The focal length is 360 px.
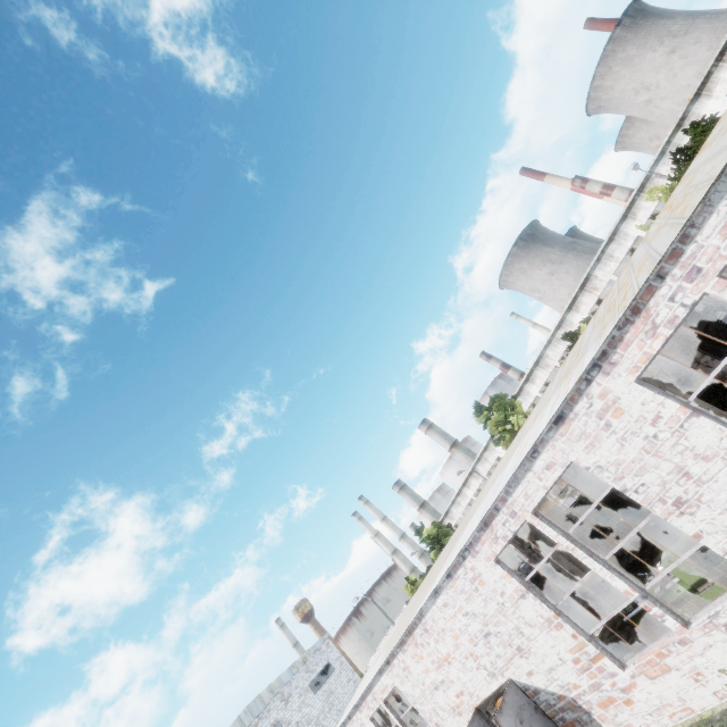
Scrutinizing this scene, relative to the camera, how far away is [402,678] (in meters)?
13.1

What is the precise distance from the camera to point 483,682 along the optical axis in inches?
416

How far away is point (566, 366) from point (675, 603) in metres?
5.93

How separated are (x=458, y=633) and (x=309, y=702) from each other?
3518cm

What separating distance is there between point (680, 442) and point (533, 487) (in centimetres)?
289

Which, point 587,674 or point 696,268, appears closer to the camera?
point 696,268

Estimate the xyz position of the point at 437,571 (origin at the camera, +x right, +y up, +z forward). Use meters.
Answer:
(2.66, -7.45, 12.99)

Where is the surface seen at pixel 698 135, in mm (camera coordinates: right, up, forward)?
(14869, 10123, 16156)

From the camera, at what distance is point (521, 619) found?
362 inches

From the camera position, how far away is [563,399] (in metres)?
7.04

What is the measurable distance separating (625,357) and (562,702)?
8.91m

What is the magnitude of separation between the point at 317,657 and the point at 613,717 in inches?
1525

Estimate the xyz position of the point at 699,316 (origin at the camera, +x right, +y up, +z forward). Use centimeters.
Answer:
(1366, 192, 1480)

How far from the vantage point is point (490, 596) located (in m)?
9.66

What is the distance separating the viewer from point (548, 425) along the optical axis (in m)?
7.59

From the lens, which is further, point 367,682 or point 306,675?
point 306,675

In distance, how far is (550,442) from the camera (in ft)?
25.1

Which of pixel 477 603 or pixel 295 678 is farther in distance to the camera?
pixel 295 678

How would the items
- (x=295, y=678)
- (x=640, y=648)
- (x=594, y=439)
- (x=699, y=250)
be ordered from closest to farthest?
(x=699, y=250), (x=594, y=439), (x=640, y=648), (x=295, y=678)

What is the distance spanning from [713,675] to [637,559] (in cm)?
787

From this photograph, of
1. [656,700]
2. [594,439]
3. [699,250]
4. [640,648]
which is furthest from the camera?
[640,648]

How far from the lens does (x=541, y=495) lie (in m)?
8.05

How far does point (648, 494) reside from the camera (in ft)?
22.1
